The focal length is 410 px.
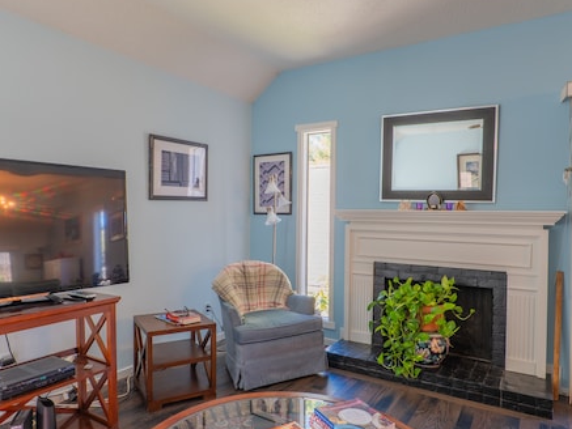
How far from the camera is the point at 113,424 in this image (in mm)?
2164

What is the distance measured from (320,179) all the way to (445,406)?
214cm

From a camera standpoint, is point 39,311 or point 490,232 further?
point 490,232

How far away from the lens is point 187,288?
11.4 ft

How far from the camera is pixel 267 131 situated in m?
4.14

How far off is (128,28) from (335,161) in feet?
6.54

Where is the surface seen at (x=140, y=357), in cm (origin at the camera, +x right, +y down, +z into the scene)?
(-100, 98, 274)

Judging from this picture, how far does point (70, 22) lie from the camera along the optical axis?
2514 mm

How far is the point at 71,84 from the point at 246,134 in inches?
72.6

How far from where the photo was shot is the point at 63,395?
2.51m

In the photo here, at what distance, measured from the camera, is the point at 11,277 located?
195cm

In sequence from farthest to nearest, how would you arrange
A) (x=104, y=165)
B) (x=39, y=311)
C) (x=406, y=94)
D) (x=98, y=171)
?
(x=406, y=94)
(x=104, y=165)
(x=98, y=171)
(x=39, y=311)

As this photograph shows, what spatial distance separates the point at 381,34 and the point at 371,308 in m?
2.14

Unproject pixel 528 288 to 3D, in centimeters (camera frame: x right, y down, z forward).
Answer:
(169, 52, 290)

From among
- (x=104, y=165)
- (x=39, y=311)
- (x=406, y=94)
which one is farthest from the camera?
(x=406, y=94)

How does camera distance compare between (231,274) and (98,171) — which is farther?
(231,274)

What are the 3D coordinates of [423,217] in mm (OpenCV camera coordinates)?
(1063, 26, 3203)

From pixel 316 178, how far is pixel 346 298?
46.1 inches

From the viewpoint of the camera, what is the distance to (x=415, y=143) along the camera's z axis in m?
3.41

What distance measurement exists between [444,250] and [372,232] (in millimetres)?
572

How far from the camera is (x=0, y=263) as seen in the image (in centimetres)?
191

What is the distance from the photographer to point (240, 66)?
3656mm

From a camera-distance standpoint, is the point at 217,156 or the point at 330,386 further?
the point at 217,156
